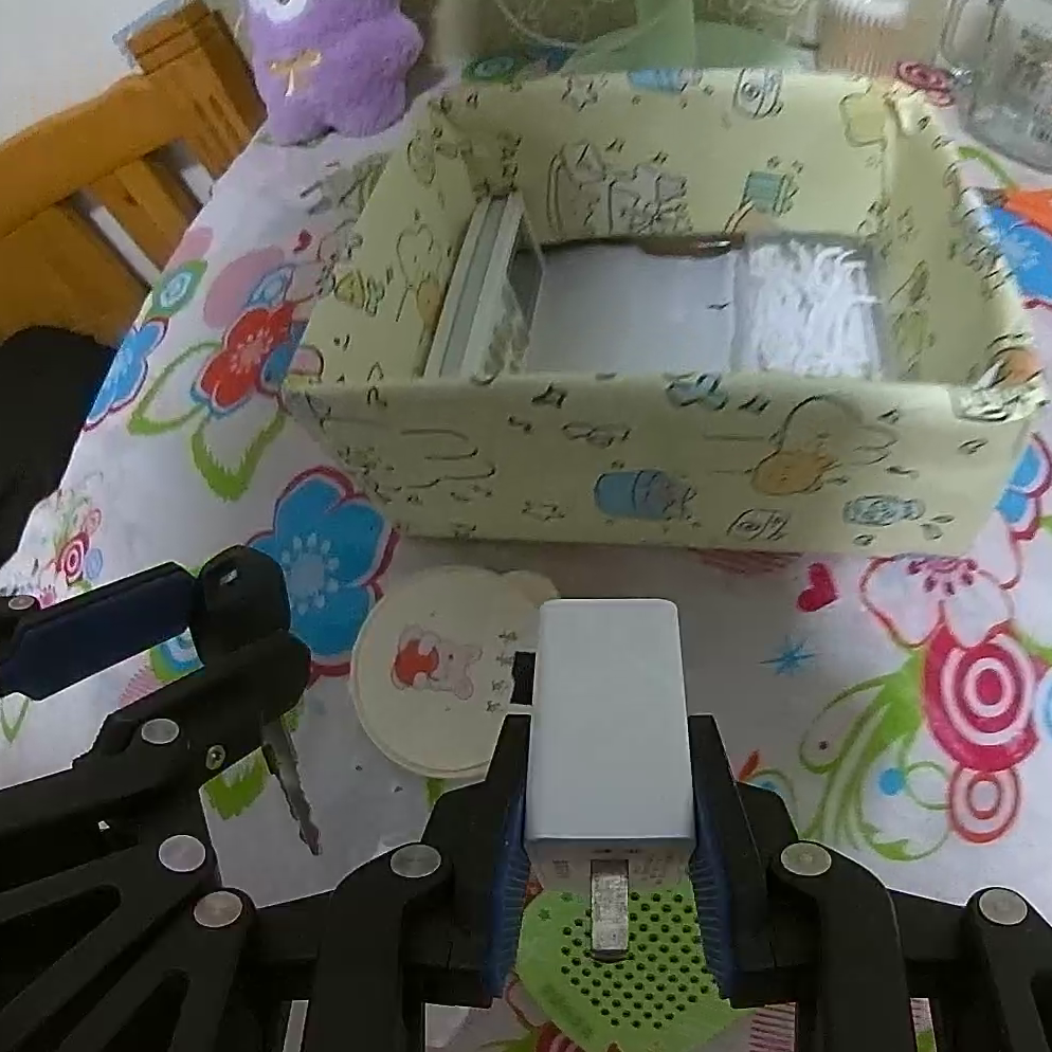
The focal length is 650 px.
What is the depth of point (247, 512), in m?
0.26
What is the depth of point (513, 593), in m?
0.22
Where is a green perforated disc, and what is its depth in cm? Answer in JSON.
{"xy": [644, 1011], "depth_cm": 16.8}
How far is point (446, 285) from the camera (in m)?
0.22
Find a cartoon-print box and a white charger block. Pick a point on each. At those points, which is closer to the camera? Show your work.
Cartoon-print box: pixel (773, 461), depth: about 15.5 cm
White charger block: pixel (609, 719), depth: about 10.1 cm
Compare the depths: 10.1 < 15.5
Answer: white charger block
